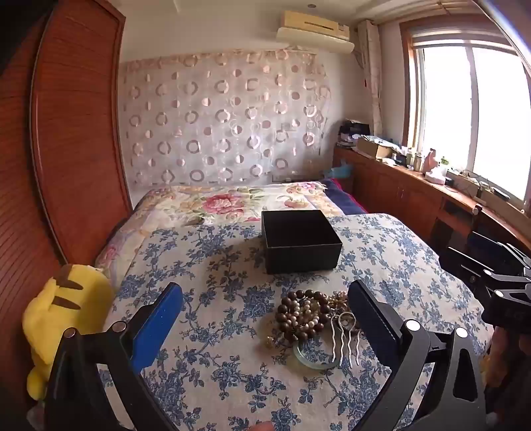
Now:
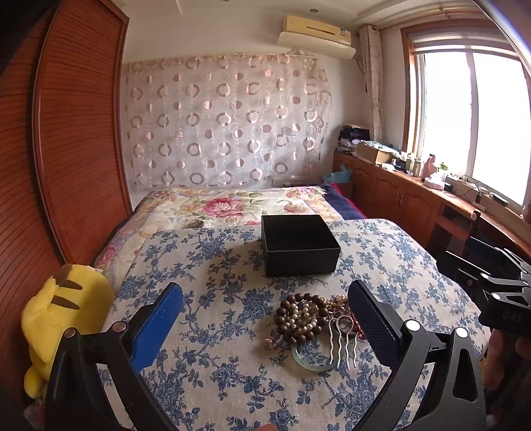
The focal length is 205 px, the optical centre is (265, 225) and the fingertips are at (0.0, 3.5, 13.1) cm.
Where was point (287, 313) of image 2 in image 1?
[288, 311]
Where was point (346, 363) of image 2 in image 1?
[349, 361]
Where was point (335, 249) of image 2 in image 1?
[336, 245]
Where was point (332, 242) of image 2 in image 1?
[333, 238]
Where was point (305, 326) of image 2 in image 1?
[306, 323]
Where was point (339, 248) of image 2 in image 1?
[341, 244]
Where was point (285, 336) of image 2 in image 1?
[286, 334]
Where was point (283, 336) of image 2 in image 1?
[285, 334]
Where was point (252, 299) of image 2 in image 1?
[253, 296]
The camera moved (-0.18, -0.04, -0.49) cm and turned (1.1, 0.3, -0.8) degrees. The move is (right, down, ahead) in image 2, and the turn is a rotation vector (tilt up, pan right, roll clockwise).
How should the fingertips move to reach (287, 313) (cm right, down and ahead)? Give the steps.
Match in image 1: (288, 311)
Lens distortion: small
Corrected for the turn = (288, 311) rotated by (-1.1, -0.3, 0.8) degrees = (286, 316)
Shift in y = 316 − 313 = 3 px, too small to triangulate
Estimated depth ≈ 26.6 cm
Right of the camera ≈ 3.0 cm
Down from the camera ≈ 12.3 cm
From the fingertips = (right, down, depth) − fingertips = (3.0, 12.3, 26.6) − (0.0, 3.5, 13.1) = (3.0, 8.8, 13.5) cm
Between the fingers? no
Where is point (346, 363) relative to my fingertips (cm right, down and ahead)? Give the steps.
Match in image 1: (349, 361)
Lens distortion: too large to triangulate
Estimated depth ≈ 19.4 cm
Right of the camera ≈ 10.0 cm
Down from the camera ≈ 16.9 cm
From the fingertips = (right, down, depth) − fingertips = (10.0, 16.9, 19.4) − (0.0, 3.5, 13.1) = (10.0, 13.4, 6.3) cm
Between the fingers? no
